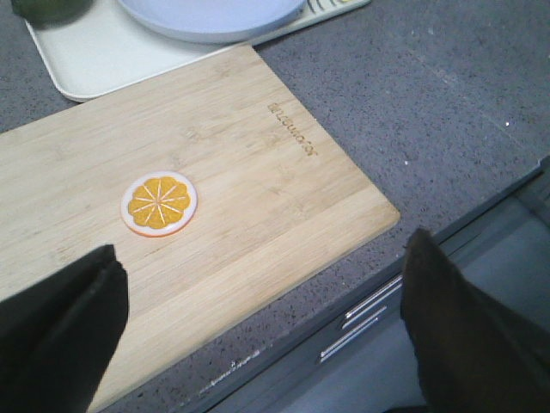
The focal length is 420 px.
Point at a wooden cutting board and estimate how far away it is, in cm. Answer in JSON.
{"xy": [287, 204], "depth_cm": 33.4}
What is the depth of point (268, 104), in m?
0.389
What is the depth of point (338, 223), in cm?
32.8
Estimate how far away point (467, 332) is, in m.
0.080
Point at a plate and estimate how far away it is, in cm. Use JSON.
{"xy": [190, 21], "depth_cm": 46.8}
